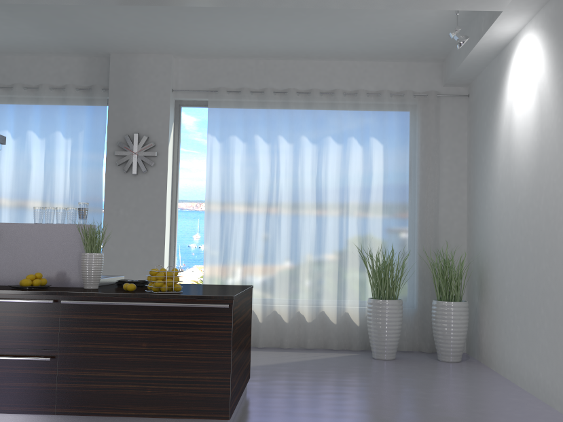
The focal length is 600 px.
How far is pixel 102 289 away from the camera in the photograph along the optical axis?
4.16m

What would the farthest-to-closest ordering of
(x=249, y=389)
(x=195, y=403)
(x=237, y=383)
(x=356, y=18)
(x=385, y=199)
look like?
(x=385, y=199)
(x=356, y=18)
(x=249, y=389)
(x=237, y=383)
(x=195, y=403)

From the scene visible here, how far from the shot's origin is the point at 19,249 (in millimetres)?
4338

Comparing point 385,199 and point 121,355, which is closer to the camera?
point 121,355

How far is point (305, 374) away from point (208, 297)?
2.22m

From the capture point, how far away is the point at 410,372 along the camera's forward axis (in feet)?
19.0

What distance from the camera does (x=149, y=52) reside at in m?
7.32

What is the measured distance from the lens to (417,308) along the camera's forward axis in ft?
23.4

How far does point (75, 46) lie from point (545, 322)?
5863mm

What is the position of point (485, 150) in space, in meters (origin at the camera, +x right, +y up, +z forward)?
(2.21, 0.66, 6.48)

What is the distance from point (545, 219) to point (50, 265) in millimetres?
3792

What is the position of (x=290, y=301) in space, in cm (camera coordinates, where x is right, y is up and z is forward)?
(11, -107, 712)

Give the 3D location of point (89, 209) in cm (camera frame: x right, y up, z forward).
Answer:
(-231, 2, 732)

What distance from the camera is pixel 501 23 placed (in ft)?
17.4

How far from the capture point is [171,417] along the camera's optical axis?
12.3ft

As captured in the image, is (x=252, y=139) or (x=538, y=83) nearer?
(x=538, y=83)

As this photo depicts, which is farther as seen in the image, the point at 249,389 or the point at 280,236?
the point at 280,236

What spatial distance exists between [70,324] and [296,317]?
3709mm

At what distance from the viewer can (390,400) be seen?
15.3 feet

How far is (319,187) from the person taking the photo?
722 cm

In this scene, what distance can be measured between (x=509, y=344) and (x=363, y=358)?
1.62 m

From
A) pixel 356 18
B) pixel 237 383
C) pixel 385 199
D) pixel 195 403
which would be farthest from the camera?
pixel 385 199

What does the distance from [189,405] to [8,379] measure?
114cm
